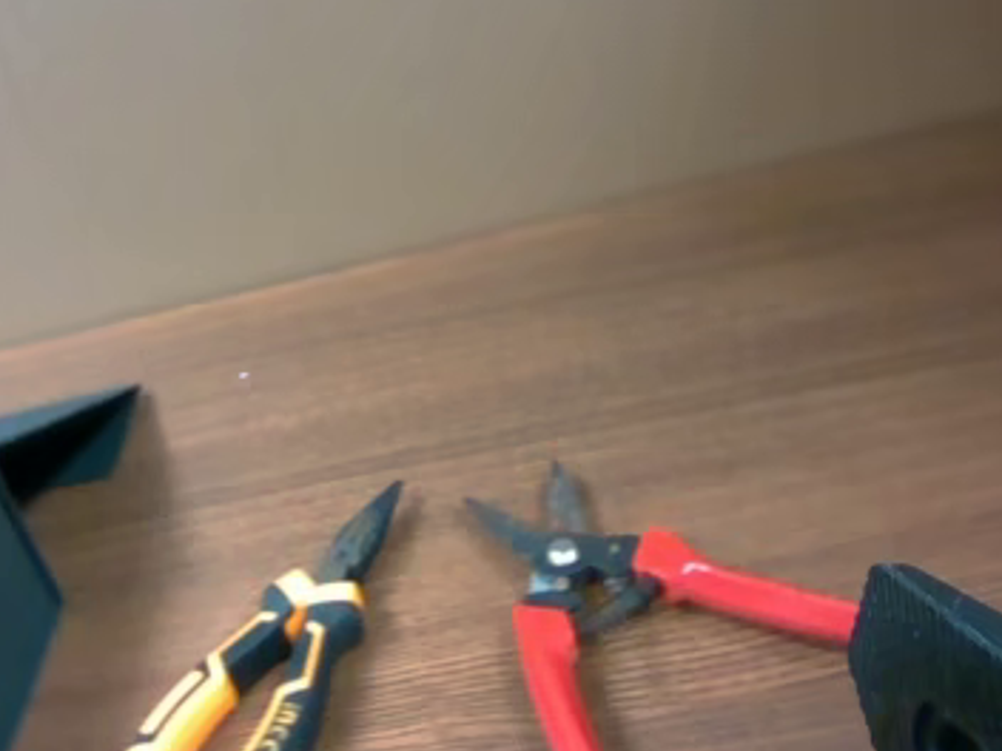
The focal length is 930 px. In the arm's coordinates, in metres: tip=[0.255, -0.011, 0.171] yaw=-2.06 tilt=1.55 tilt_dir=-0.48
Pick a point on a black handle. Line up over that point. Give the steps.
Black handle: at (286, 738)
Where the gripper would land: below the picture
Offset right in the picture ≈ -0.078 m
Offset up in the picture ≈ 0.121 m
Picture right, in the arm's axes = (cos(yaw), sin(yaw)) = (cos(-2.06), sin(-2.06)) = (-0.470, -0.883)
Picture up, in the arm's axes = (-sin(yaw), cos(yaw)) = (0.883, -0.470)
Move = offset right × picture right + offset up × picture up = -0.078 × (-0.470, -0.883) + 0.121 × (0.883, -0.470) = (0.144, 0.012) m
New position = tip + move = (0.255, -0.011) + (0.144, 0.012) = (0.399, 0.001) m
Length of the move = √(0.144² + 0.012²) = 0.144 m
Lined up before moving (within 0.02 m)? 0.144 ≥ 0.02, so no
